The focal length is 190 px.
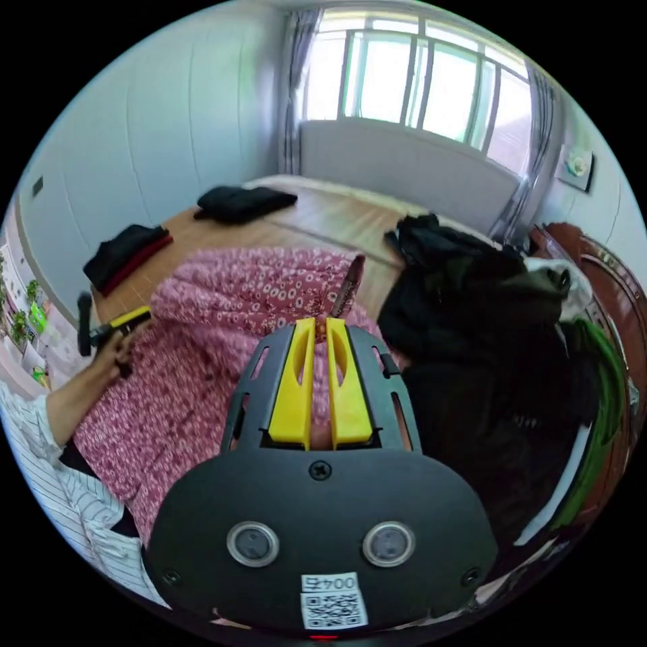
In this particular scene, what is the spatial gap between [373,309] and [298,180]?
1.615 meters

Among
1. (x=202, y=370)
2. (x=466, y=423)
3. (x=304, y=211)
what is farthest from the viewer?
(x=304, y=211)

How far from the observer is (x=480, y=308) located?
0.355m

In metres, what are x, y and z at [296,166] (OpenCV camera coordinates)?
(-0.401, -2.243, 1.979)

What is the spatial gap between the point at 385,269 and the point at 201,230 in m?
0.953

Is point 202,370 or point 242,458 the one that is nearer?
point 242,458

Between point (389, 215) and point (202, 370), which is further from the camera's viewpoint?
point (389, 215)

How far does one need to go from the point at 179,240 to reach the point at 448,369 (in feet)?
4.049

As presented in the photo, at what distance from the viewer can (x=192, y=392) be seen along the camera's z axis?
320mm

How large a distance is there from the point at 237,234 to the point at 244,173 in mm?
1873

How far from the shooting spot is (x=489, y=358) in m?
0.300

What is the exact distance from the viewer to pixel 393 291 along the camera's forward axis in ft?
1.902

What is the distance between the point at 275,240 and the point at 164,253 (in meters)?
0.596

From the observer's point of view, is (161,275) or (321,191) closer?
(161,275)

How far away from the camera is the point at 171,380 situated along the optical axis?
0.329m

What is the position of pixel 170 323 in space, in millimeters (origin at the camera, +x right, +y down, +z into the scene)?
(-408, -19, 398)

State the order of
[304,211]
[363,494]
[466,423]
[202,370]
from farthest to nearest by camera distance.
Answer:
[304,211], [202,370], [466,423], [363,494]

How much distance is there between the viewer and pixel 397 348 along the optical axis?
464 millimetres

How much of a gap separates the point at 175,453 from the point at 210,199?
49.86 inches

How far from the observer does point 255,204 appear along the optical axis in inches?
31.83

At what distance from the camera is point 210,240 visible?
0.730 metres

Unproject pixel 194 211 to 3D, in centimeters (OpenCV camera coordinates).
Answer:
(-90.8, -82.3, 96.0)

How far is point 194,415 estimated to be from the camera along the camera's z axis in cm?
29.7
